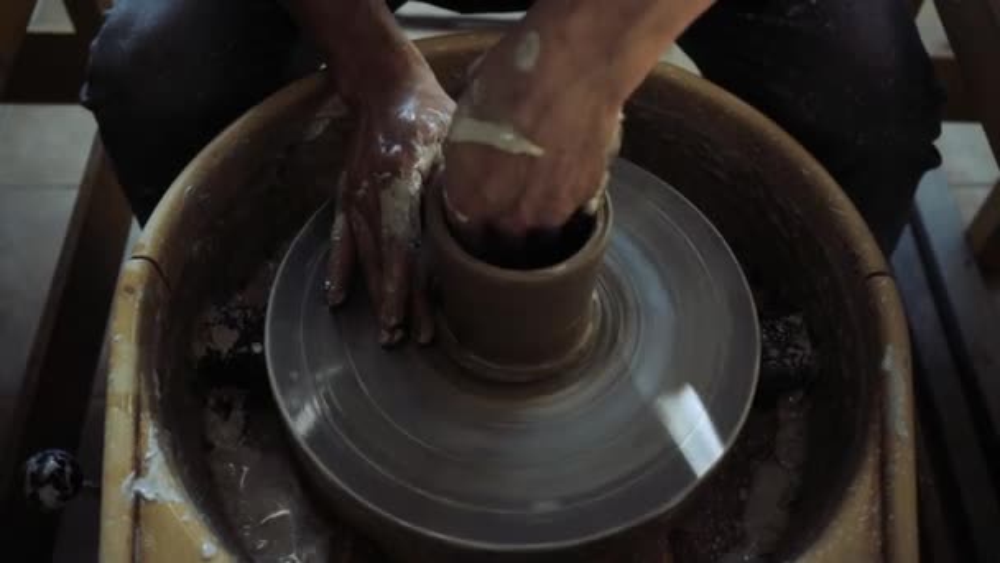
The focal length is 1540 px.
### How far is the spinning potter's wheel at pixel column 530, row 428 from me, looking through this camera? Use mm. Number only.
958

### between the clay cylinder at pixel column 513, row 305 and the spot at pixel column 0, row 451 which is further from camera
spot at pixel column 0, row 451

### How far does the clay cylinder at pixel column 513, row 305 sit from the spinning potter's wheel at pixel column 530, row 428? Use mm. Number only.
104

